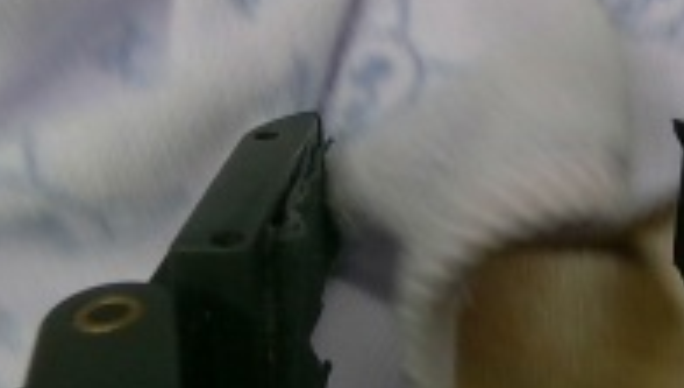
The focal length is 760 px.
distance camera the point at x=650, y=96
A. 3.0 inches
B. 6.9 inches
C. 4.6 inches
C.
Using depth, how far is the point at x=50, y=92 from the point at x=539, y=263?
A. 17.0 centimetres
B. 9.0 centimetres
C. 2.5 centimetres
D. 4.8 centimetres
B.
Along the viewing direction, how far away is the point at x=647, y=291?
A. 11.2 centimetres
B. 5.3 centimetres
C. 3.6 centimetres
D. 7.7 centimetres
A.
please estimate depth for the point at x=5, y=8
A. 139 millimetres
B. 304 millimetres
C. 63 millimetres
A.
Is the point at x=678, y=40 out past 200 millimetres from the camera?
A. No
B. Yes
A.
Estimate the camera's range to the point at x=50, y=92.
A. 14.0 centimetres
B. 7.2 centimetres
A.
